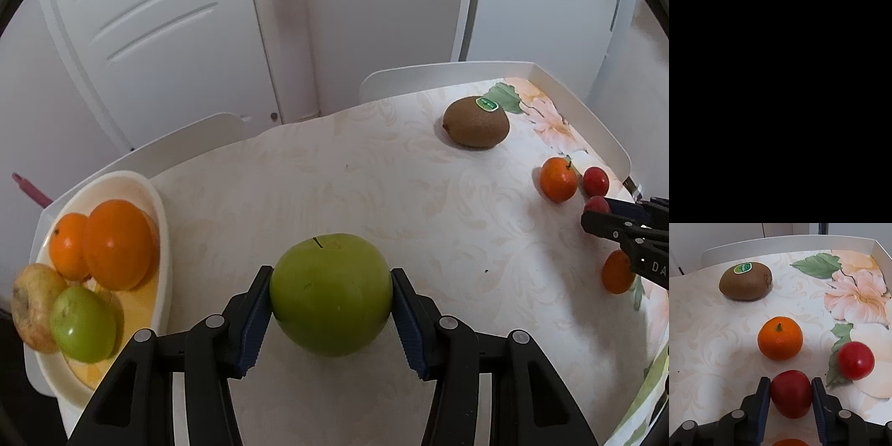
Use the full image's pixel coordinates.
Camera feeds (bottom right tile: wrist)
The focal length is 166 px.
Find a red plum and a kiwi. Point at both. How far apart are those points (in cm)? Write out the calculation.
Red plum: pixel (791, 397), depth ≈ 10.7 cm
Kiwi: pixel (746, 281), depth ≈ 16.2 cm
Offset across the image ≈ 11.1 cm
Depth offset = 16.2 - 10.7 = 5.5 cm
Distance = √(offset across the image² + depth offset²) = √(11.1² + 5.5²) = 12.4 cm
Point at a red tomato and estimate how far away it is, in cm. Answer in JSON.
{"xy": [856, 360], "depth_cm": 12.0}
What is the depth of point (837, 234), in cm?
25.5
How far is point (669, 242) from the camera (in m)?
0.821
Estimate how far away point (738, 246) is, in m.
0.201
